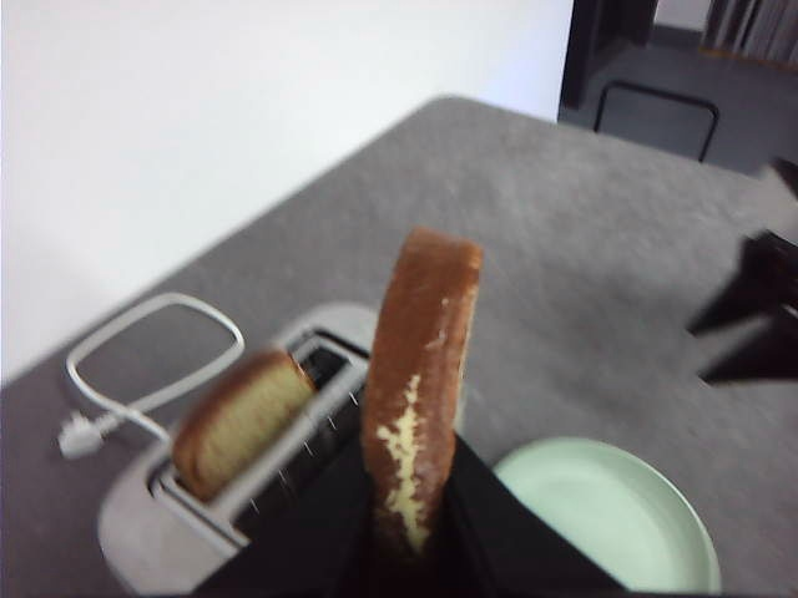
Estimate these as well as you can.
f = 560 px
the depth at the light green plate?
Approx. 21.0in

